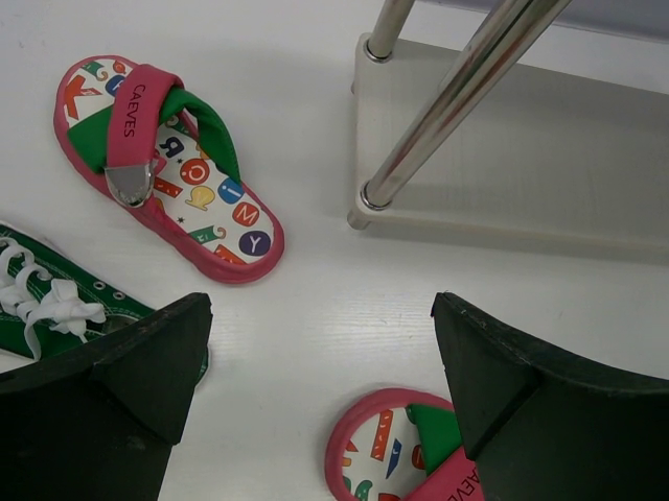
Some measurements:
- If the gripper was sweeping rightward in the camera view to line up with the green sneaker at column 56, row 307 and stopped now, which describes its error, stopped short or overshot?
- overshot
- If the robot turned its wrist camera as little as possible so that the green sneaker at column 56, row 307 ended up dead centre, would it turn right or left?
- left
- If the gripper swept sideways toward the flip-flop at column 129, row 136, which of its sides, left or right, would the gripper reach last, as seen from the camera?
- left
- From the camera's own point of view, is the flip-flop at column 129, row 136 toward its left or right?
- left
